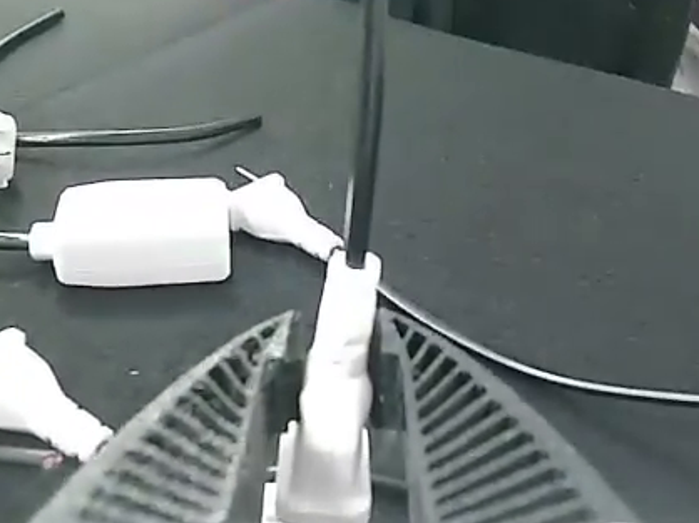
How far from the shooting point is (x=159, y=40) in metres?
0.33

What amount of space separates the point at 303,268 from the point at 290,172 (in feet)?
0.17

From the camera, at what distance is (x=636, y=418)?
0.19 meters

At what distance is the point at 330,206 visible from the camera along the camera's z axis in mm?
250

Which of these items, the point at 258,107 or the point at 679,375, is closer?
the point at 679,375

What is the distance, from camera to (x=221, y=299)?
214 millimetres

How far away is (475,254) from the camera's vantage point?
23.6cm

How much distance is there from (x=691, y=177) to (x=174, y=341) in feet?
0.64

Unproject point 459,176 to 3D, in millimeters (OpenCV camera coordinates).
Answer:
(39, -31, 267)

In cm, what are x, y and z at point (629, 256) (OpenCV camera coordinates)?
(9.1, -0.2, 24.0)

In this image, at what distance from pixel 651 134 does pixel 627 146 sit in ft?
0.05

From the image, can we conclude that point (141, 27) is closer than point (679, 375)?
No

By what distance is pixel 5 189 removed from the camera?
0.810 ft

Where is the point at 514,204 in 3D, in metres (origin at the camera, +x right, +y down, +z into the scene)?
(0.057, -0.020, 0.257)

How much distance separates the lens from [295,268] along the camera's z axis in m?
0.23

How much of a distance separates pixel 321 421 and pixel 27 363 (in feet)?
0.29

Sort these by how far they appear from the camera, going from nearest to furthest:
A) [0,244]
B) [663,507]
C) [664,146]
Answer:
[663,507], [0,244], [664,146]

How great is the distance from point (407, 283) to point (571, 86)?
0.15 metres

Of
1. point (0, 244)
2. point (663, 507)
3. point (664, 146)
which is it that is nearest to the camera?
point (663, 507)

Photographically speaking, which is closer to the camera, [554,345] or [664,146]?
[554,345]

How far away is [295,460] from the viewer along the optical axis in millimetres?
126

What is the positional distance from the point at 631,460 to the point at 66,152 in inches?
7.99

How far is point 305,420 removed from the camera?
12.5 centimetres
